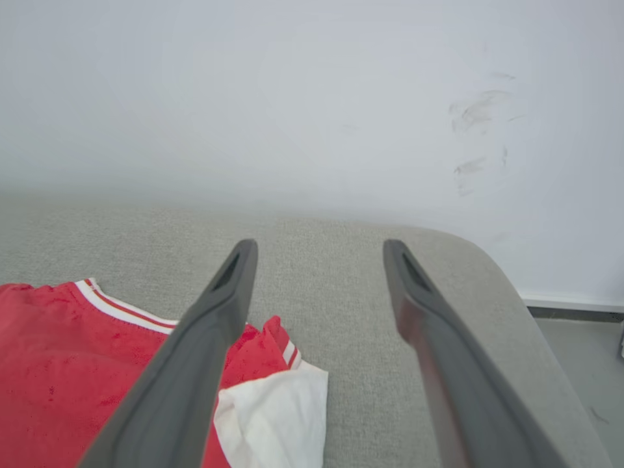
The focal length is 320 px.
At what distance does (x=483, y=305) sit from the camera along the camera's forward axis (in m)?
0.324

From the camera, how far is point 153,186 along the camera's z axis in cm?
58.3

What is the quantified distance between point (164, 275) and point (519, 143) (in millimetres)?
544

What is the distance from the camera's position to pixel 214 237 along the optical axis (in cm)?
35.9

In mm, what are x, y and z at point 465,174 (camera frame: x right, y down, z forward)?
(263, -102, 533)

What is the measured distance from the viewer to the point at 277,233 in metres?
0.377

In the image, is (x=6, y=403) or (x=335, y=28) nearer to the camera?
(x=6, y=403)

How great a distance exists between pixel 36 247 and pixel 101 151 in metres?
0.283

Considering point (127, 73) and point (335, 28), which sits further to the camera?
point (127, 73)

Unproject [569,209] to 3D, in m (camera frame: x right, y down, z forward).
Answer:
(0.477, -0.045, 0.564)

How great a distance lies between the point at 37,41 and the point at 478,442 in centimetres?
65.9

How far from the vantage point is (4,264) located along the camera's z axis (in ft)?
0.985

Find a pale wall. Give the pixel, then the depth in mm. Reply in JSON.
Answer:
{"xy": [291, 98], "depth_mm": 473}

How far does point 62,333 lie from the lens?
237 mm

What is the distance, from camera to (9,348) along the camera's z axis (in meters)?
0.213

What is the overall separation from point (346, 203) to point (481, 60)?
0.296m

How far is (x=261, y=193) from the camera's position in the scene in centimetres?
57.9

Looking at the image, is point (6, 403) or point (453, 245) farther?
point (453, 245)
